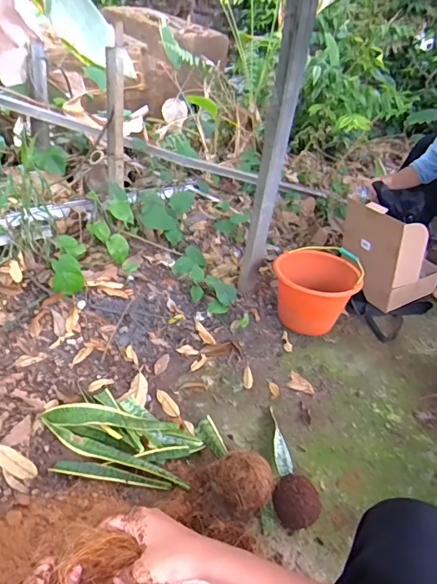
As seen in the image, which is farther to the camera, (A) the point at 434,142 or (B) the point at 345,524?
(A) the point at 434,142

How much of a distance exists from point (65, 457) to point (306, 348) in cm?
73.5

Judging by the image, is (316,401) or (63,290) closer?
(316,401)

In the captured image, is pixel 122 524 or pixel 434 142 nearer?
pixel 122 524

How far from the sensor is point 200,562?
39.3 cm

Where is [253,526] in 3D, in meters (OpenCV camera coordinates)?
(0.069, 0.464, 0.859)

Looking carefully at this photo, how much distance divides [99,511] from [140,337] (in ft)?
1.708

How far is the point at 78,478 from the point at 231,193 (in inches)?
54.12

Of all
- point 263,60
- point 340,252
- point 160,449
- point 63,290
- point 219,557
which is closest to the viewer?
point 219,557

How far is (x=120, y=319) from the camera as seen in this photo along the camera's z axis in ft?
4.257

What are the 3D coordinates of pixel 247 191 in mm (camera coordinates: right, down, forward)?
(124, -429, 1940)

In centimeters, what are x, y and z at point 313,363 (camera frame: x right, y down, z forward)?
(27.6, 20.9, 128.6)

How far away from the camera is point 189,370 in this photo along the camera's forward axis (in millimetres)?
1242

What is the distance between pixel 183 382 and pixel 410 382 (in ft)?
2.089

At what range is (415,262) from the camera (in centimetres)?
142.7

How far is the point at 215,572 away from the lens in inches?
15.29

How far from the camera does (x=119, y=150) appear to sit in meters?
1.545

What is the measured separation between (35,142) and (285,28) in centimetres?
113.2

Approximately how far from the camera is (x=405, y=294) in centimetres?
149.3

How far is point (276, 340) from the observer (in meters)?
1.369

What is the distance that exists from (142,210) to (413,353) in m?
1.002

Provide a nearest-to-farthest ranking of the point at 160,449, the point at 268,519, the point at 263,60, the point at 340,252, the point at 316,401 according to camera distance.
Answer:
the point at 268,519, the point at 160,449, the point at 316,401, the point at 340,252, the point at 263,60

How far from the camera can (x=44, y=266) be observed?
4.510 feet
